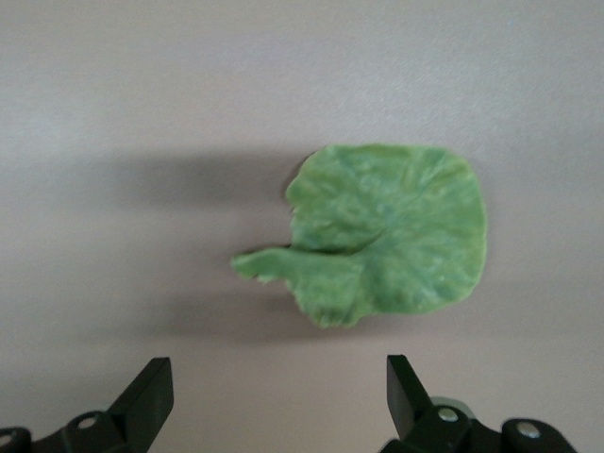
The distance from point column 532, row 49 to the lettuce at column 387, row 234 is 12.0 centimeters.
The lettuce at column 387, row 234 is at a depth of 20.8 centimeters.
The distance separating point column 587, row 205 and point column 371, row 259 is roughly 12.3 centimeters.
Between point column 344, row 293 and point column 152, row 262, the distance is 11.7 centimeters.
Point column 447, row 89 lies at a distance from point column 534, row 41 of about 4.8 centimeters.
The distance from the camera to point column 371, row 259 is 21.1 centimeters.
